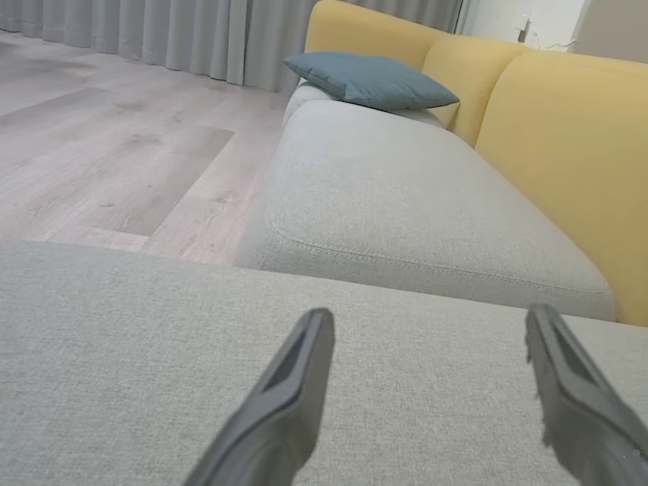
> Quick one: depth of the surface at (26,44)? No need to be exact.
about 339 cm
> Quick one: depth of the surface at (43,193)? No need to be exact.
about 144 cm
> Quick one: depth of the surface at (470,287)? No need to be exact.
about 64 cm
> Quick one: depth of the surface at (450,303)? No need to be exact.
about 48 cm
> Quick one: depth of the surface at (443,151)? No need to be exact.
about 121 cm
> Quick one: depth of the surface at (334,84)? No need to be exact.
about 169 cm
